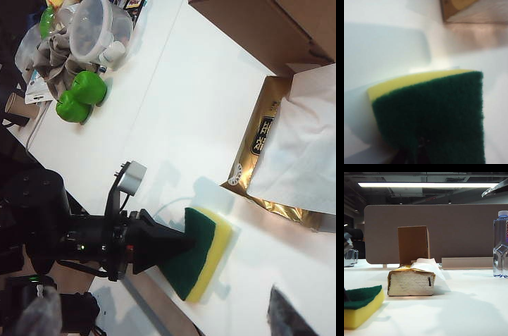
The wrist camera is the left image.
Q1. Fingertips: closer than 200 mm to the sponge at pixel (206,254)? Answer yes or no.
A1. no

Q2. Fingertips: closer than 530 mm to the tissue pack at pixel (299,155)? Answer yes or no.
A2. yes

